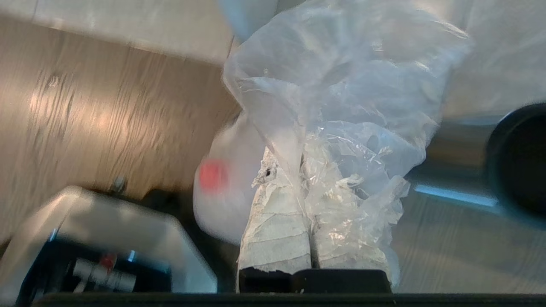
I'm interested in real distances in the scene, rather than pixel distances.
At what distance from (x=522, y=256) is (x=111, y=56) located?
4.276 ft

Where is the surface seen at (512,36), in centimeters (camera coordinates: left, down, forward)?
(-67.2, -33.4, 76.8)

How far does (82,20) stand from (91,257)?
2.305 ft

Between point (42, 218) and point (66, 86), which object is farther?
point (66, 86)

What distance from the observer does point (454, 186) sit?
580mm

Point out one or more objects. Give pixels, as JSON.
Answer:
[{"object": "bag", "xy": [341, 85]}]

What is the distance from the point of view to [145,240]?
54.1 cm

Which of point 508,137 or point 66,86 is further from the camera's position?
point 66,86

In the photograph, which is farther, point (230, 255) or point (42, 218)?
point (230, 255)

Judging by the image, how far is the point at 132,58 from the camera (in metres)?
0.811

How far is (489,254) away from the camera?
2.487 ft

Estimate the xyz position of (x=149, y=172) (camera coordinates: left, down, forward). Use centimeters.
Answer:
(36.6, 5.4, 80.4)

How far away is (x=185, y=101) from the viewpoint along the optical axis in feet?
2.620

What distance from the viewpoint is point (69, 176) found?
81.8 centimetres

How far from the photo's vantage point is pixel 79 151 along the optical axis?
81.8cm

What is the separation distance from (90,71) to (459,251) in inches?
46.88

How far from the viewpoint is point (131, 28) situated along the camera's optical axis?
813mm

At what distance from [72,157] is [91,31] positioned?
38.3 cm
